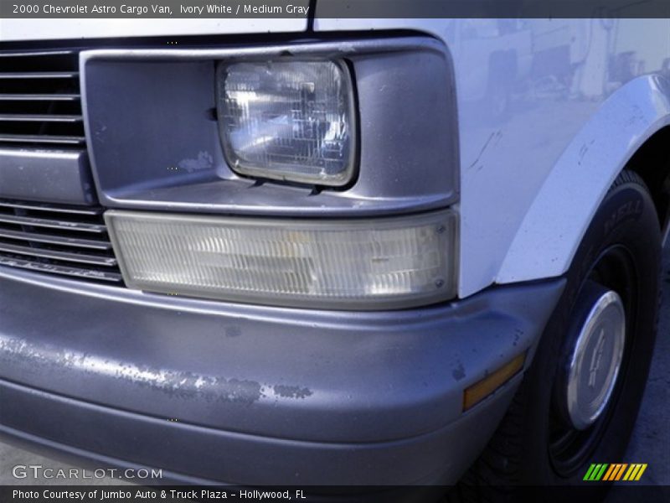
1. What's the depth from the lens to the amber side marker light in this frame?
Roughly 1.161 m
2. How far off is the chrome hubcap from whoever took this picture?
Roughly 1.437 m
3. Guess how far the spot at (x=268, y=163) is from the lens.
Roughly 1.175 m
